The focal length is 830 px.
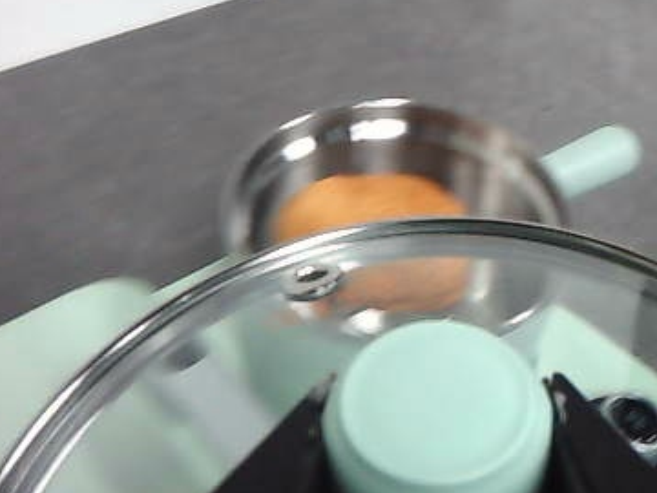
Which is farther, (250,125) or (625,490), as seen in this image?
(250,125)

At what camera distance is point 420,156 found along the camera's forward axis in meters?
0.426

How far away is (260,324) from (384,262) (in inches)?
1.20

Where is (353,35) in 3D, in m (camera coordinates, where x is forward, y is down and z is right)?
(0.735, -0.188, 0.022)

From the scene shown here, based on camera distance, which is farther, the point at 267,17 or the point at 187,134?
the point at 267,17

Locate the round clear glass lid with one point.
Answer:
[444,393]

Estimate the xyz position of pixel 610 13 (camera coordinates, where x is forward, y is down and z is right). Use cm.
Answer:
(78.4, -23.0, 27.7)

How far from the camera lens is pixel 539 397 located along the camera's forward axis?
106 mm

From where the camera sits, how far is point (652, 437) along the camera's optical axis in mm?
162

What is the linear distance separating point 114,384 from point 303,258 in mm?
46

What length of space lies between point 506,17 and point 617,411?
0.666 m

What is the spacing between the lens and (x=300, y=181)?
41.1cm

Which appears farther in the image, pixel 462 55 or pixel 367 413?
pixel 462 55

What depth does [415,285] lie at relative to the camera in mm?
185

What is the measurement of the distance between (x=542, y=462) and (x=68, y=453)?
10.1cm

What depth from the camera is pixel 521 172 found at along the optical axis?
39.5 centimetres

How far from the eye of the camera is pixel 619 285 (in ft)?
0.572

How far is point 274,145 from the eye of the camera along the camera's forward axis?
40.4cm
